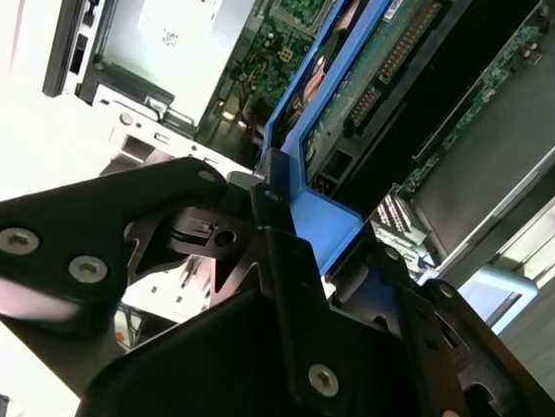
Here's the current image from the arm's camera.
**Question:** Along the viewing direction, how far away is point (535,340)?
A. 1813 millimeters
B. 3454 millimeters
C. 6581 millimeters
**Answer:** A

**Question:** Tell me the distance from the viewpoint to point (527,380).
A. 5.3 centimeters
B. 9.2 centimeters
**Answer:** B

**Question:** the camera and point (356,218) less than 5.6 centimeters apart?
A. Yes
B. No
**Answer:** B

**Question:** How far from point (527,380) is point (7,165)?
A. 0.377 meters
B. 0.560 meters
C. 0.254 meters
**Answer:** B

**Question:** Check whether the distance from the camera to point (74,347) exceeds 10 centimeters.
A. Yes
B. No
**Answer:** B

